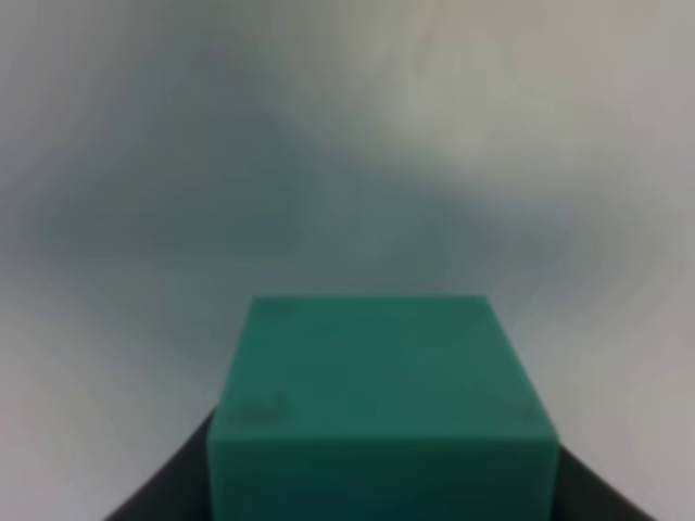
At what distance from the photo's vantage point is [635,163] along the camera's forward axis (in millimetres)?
142

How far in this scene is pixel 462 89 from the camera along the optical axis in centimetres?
13.7

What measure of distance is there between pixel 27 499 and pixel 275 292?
92mm

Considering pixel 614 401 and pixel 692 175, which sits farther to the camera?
pixel 614 401

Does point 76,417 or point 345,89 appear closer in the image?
point 345,89

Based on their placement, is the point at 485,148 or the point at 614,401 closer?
the point at 485,148

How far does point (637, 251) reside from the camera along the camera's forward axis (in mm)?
149

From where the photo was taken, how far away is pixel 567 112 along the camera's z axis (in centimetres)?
13.8

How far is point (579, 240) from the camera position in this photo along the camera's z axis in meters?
0.149

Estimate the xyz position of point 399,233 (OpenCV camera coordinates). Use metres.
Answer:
(0.012, -0.005, 0.149)

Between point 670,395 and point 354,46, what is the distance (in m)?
0.113

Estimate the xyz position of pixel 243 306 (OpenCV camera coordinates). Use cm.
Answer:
(-2.4, 1.2, 15.7)

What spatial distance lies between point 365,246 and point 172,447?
0.244ft

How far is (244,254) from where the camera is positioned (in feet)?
0.498

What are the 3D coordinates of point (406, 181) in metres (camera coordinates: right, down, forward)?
(0.013, -0.017, 0.144)

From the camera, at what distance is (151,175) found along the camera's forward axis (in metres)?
0.145

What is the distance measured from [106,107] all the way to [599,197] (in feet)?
0.351

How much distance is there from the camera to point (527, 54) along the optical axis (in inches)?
5.29

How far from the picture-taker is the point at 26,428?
17.0 centimetres

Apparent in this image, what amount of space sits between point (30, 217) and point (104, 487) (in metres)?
0.075
